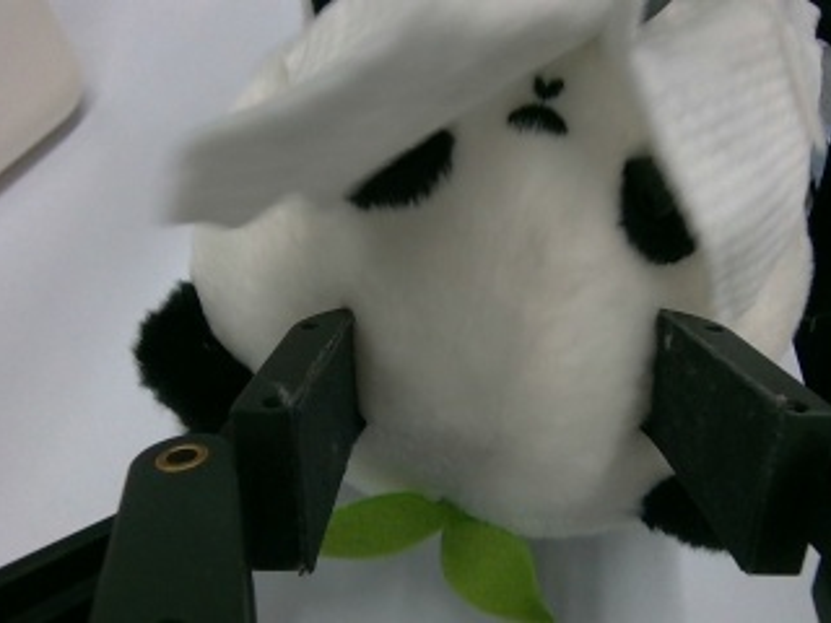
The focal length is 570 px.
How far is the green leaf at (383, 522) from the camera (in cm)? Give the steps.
True span: about 1.3 cm
Edge pixels: (378, 496), (390, 554)
Apparent span = sqrt((390 - 378)^2 + (554 - 496)^2) = 59 px
Distance = focal length * true span / apparent span = 570 * 1.3 / 59 = 12.6 cm
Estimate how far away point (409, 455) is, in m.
0.111
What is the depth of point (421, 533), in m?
0.123
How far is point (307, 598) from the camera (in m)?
0.143
